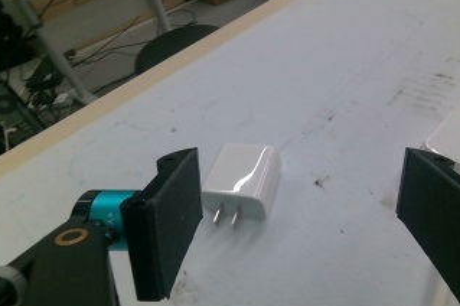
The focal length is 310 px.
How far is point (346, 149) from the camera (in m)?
0.258
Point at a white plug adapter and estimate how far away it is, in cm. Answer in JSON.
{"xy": [240, 186], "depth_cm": 20.9}
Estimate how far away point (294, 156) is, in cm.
26.0
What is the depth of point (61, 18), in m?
1.481
